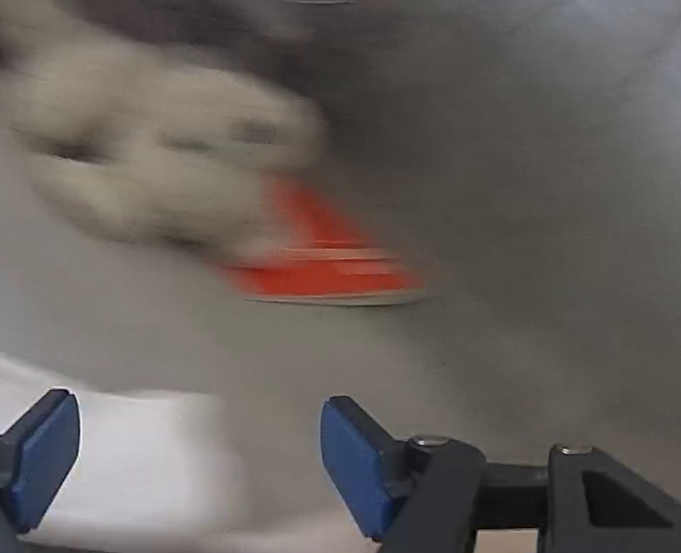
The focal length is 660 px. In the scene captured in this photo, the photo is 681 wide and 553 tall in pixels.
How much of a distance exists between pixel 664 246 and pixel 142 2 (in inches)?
20.01

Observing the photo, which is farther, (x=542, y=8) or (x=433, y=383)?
(x=542, y=8)

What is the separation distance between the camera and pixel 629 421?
41.5 centimetres

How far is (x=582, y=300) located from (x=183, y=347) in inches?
12.04

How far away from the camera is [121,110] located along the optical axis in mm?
418

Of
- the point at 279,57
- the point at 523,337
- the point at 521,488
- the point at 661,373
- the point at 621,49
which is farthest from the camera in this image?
the point at 279,57

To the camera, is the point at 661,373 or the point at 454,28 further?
the point at 454,28

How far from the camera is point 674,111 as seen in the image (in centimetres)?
48.2

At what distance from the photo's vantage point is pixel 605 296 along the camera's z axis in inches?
18.15

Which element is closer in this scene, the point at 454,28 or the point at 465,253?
the point at 465,253

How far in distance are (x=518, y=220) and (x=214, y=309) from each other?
0.28 metres

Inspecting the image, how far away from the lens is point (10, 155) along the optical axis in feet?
1.13

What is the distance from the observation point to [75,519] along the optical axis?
0.561ft

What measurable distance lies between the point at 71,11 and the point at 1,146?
0.16 meters

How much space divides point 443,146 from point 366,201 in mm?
89

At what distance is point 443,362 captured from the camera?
0.46 m

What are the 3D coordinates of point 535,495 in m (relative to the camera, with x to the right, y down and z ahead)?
(0.030, 0.032, 0.091)

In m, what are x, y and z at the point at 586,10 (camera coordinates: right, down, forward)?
(0.249, -0.248, 0.573)

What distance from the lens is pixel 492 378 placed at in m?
0.45

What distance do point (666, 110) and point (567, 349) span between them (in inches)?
8.36

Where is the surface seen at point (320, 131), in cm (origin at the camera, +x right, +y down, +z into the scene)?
(-1.9, -15.5, 70.2)

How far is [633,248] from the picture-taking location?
0.46m

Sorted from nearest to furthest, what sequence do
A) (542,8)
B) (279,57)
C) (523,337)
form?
(523,337) < (542,8) < (279,57)
